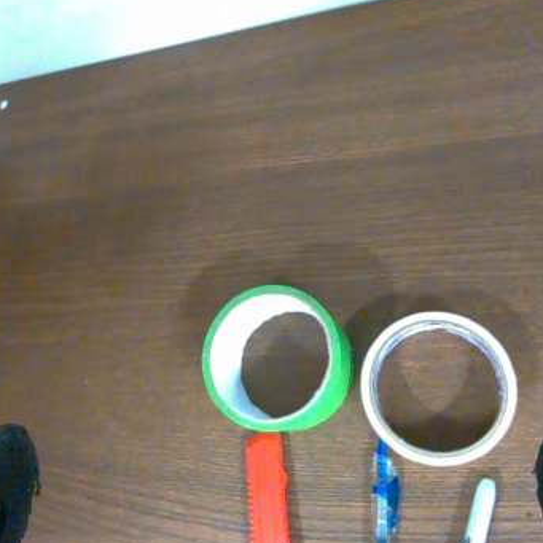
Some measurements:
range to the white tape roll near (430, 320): 328 millimeters
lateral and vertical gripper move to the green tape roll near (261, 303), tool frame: Left by 20 millimeters, down by 103 millimeters
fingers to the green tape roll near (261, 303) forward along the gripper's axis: 233 millimeters
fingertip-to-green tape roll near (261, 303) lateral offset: Left by 20 millimeters
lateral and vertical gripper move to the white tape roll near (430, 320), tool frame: Right by 89 millimeters, down by 103 millimeters
